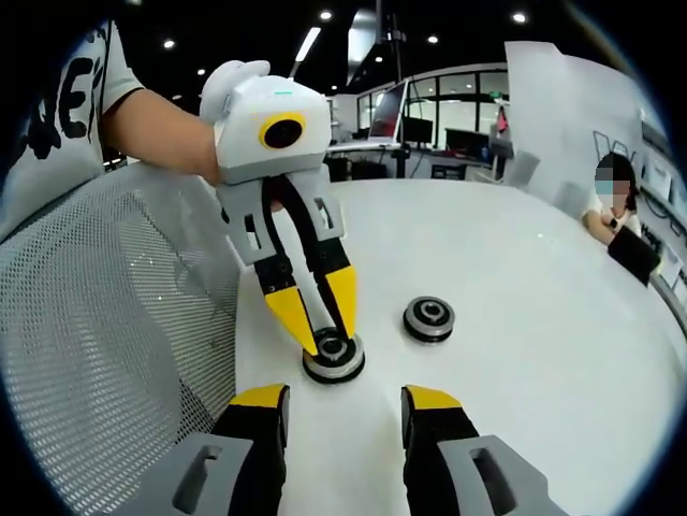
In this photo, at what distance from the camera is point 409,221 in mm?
382

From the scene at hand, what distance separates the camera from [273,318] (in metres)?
0.197

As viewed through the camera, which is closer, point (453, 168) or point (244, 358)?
point (244, 358)

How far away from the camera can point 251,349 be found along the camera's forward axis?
0.550 feet

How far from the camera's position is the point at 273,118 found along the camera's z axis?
0.098 metres

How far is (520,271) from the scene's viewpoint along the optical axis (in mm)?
258

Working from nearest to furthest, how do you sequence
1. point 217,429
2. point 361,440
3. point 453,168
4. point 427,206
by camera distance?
point 217,429
point 361,440
point 427,206
point 453,168

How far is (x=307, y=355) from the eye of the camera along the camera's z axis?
0.144 m

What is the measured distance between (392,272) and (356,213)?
196mm

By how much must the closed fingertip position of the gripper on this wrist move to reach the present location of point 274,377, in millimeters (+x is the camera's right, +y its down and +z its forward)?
(-56, 14, 23)

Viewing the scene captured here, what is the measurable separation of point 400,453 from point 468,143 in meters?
3.248

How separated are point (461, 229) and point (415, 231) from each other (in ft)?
0.308

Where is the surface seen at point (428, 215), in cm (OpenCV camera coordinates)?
(16.3, -11.5, 41.4)

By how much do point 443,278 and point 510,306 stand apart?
87mm

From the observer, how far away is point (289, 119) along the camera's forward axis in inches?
4.09

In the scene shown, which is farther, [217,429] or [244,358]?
[244,358]

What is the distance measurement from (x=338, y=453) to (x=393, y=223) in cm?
34.4

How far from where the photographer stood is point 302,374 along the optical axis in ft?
0.498

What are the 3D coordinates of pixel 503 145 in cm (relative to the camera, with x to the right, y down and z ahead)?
(154.6, -125.8, 155.0)

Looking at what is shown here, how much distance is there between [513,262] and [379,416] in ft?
0.981

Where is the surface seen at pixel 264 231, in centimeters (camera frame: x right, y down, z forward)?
(-5.2, -2.8, 13.9)

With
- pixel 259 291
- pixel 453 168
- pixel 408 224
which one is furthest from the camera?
pixel 453 168

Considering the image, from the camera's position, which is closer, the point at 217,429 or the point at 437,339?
the point at 217,429

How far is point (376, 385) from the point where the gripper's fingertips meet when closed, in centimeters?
3.0

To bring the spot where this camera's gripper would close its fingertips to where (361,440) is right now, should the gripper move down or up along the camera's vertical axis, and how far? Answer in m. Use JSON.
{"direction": "down", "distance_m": 0.039}

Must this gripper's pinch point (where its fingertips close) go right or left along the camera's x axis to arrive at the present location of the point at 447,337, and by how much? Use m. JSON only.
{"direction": "right", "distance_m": 0.079}

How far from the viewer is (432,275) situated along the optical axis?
250 mm
